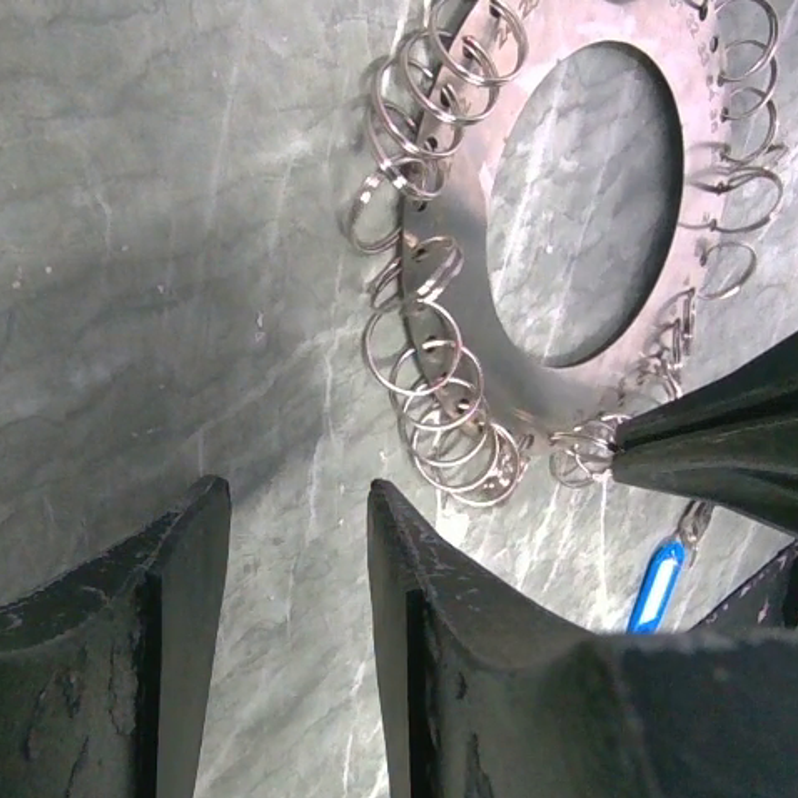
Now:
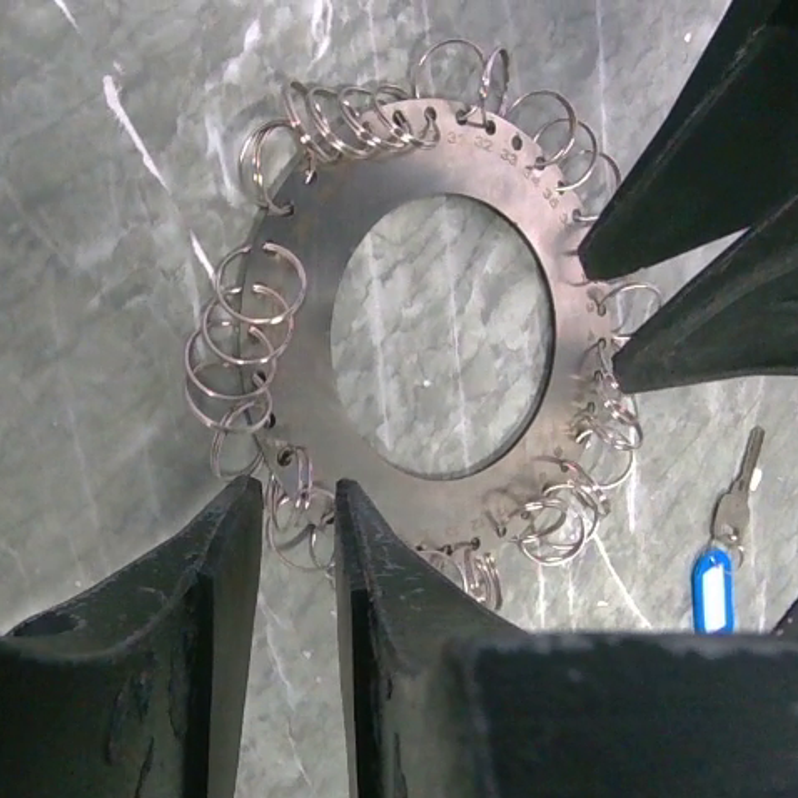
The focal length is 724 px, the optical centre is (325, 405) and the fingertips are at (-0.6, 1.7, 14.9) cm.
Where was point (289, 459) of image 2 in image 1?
[423, 257]
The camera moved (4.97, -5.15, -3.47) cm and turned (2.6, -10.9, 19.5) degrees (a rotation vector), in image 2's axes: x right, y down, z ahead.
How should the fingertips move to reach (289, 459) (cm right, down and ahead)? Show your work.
Same point in image 1: (423, 257)
Lens distortion: small
Corrected for the turn = (423, 257) rotated by (-2.6, 10.9, -19.5) degrees = (512, 237)
Disparity in x = 512 - 289 = 223 px
Pixels from centre = 512 - 325 = 187 px
Depth = (focal length * move right - pixels from centre * move ahead) / disparity = (724 * 4.97 - 187 * (-3.47)) / 223 = (3598.28 - (-648.89)) / 223 = 4247.17 / 223 = 19.0 cm
Right of the camera = (x - centre x) * depth / focal length = (289 - 325) * 19.0 / 724 = -0.9 cm
Down from the camera = (y - centre y) * depth / focal length = (459 - 405) * 19.0 / 724 = 1.4 cm
Offset = (right, down, depth) - fingertips = (-0.9, 1.4, 19.0) - (-0.6, 1.7, 14.9) = (-0.3, -0.3, 4.1) cm
Between the fingers? no
